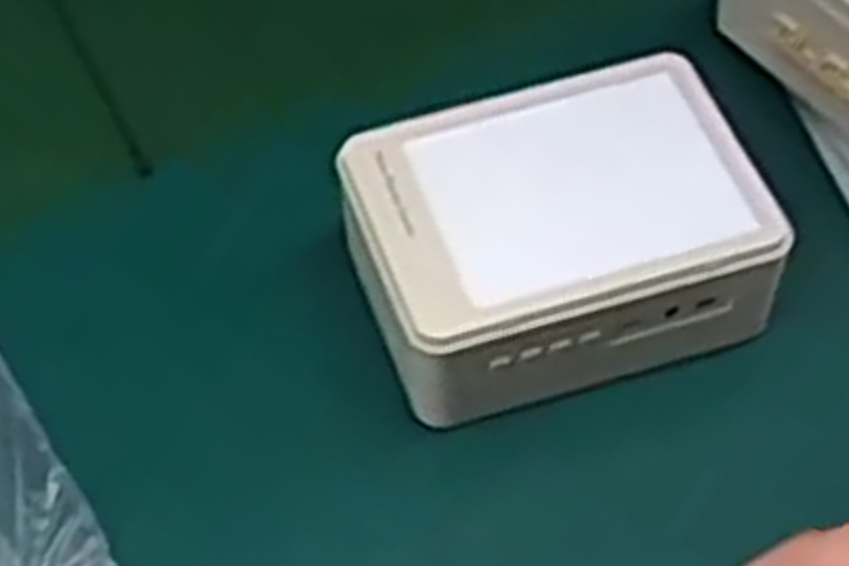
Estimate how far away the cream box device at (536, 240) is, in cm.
55.6
